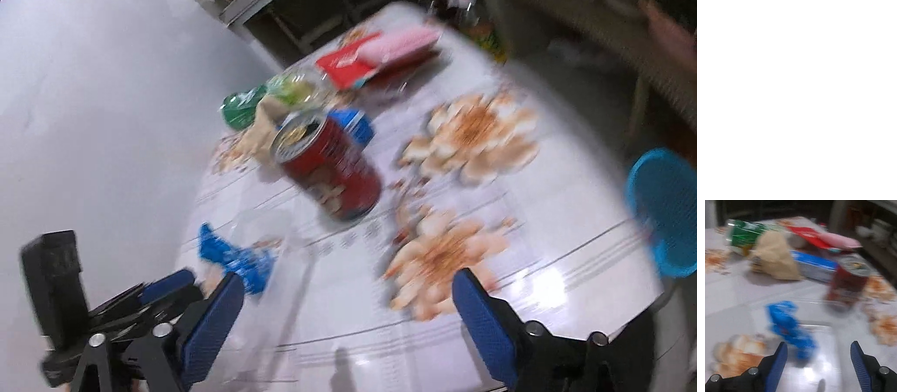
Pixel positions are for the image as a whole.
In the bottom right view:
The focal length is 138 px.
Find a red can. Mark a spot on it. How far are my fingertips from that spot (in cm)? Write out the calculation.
Where the fingertips would meet: pixel (819, 346), depth ~ 13.1 cm
Red can: pixel (848, 284), depth ~ 21.3 cm
Ahead = object depth - fingertip depth = 21.3 - 13.1 = 8.2 cm
Right of the fingertips ~ 4.5 cm
Down from the fingertips ~ -7.6 cm
Straight-line distance = sqrt(ahead**2 + right**2 + down**2) = sqrt(8.2**2 + 4.5**2 + (-7.6)**2) = 12.1 cm
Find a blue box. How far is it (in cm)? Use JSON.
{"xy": [814, 266], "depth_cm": 27.8}
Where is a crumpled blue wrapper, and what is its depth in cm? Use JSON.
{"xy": [790, 329], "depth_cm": 16.1}
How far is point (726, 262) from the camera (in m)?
0.29
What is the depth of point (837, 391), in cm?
17.3
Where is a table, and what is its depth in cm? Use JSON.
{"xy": [729, 301], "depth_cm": 22.3}
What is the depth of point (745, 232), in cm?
24.7
